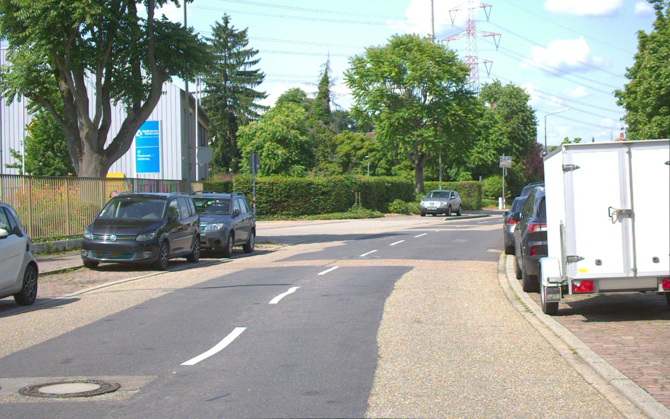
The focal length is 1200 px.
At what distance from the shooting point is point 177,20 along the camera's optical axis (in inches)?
1451

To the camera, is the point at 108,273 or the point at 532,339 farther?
the point at 108,273

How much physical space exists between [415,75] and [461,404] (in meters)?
71.0

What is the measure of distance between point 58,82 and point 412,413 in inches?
1174

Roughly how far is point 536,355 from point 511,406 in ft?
9.06

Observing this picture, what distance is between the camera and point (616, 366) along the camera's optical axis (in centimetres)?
1083

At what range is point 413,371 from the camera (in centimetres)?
1028

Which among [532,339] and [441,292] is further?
[441,292]

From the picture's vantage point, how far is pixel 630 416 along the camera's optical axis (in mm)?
8552

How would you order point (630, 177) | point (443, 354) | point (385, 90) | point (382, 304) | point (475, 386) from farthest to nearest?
point (385, 90)
point (382, 304)
point (630, 177)
point (443, 354)
point (475, 386)

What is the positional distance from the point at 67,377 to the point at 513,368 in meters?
3.88

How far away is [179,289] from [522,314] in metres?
6.76

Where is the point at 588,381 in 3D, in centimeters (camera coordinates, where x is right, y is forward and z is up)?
(214, 1001, -146)

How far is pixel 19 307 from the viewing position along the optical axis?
17.3m

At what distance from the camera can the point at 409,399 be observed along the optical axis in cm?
886

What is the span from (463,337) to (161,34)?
25199mm

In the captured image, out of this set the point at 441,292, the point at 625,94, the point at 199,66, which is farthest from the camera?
the point at 625,94

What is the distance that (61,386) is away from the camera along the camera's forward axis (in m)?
9.61

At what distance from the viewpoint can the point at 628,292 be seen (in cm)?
1396

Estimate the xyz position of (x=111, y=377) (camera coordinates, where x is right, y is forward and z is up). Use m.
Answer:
(-1.86, 10.04, -1.44)

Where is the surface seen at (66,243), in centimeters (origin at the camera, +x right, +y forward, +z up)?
(-674, 3022, -97)

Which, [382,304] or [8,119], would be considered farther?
[8,119]

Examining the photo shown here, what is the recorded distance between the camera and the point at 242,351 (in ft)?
38.6
